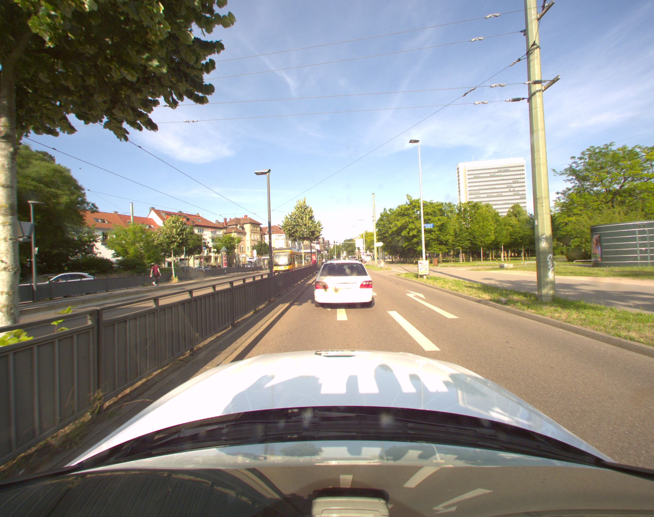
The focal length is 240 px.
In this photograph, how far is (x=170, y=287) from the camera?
53.9ft

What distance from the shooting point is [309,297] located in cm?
974

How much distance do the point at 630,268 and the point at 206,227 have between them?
80.9 m

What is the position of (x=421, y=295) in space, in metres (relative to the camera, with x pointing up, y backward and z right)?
(-1.48, -9.50, 3.49)

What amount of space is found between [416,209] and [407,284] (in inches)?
899

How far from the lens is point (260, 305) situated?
7.26 m

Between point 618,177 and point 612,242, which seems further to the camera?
point 618,177

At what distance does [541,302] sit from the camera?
6.83 metres

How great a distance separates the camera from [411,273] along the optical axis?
19.8m

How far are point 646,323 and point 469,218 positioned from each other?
36.9 metres

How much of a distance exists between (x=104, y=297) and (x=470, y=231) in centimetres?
3942

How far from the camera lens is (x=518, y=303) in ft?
22.5

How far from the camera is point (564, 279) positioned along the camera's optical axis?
1085 centimetres

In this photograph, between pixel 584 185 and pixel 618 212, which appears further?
pixel 584 185

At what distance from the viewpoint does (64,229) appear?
70.2 ft

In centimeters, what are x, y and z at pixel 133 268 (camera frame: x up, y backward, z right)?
(-139, -2940, -2375)

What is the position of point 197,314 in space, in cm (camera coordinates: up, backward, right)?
(-88, -378, -207)

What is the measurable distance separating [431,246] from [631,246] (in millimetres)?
19819

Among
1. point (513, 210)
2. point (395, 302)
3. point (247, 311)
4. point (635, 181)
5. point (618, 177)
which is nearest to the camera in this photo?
point (247, 311)

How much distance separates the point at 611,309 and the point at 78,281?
2156 cm

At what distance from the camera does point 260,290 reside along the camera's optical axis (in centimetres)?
699

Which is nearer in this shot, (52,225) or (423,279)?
(423,279)

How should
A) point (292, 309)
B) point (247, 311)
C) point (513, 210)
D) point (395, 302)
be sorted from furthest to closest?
point (513, 210) → point (395, 302) → point (292, 309) → point (247, 311)
